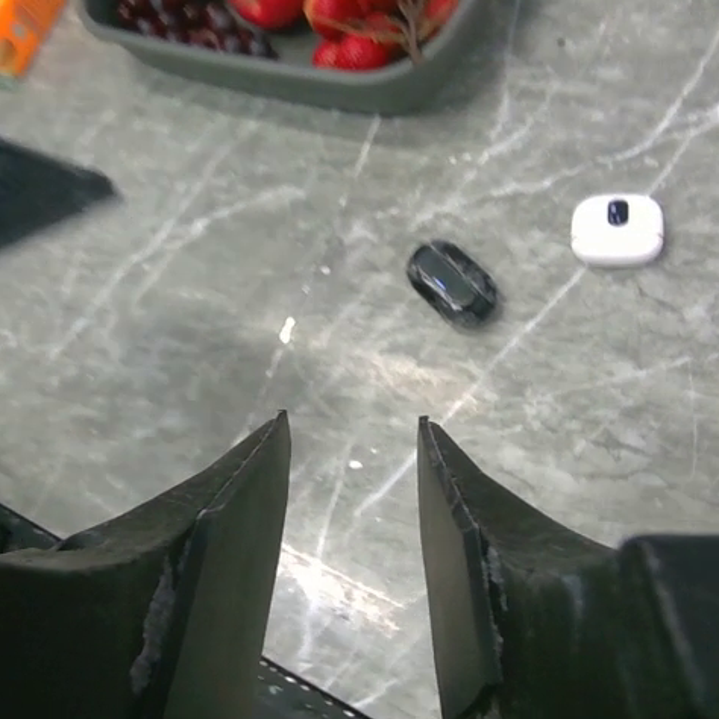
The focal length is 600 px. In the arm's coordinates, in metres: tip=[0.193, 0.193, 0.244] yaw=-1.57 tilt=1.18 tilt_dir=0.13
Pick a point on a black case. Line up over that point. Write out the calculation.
Black case: at (452, 282)
Spot straight below the gripper: (487, 495)
Error right in the image ≈ -0.011 m
Error up in the image ≈ 0.129 m
Image right, in the arm's axes = (cos(yaw), sin(yaw)) = (cos(-1.57), sin(-1.57)) = (0.001, -1.000)
Image up, in the arm's axes = (-sin(yaw), cos(yaw)) = (1.000, 0.001)
Move = error right × image right + error up × image up = -0.011 × (0.001, -1.000) + 0.129 × (1.000, 0.001) = (0.129, 0.011) m
Goal = tip + move = (0.193, 0.193) + (0.129, 0.011) = (0.322, 0.204) m
Length of the move = √(0.129² + 0.011²) = 0.129 m
Lined up already (within 0.02 m)? 0.129 ≥ 0.02, so no
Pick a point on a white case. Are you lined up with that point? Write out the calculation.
White case: at (618, 231)
Spot straight below the gripper: (487, 495)
Error right in the image ≈ 0.090 m
Error up in the image ≈ 0.152 m
Image right, in the arm's axes = (cos(yaw), sin(yaw)) = (cos(-1.57), sin(-1.57)) = (0.001, -1.000)
Image up, in the arm's axes = (-sin(yaw), cos(yaw)) = (1.000, 0.001)
Move = error right × image right + error up × image up = 0.090 × (0.001, -1.000) + 0.152 × (1.000, 0.001) = (0.152, -0.090) m
Goal = tip + move = (0.193, 0.193) + (0.152, -0.090) = (0.345, 0.103) m
Length of the move = √(0.152² + (-0.090)²) = 0.177 m
Lined up (within 0.02 m)? 0.177 ≥ 0.02, so no
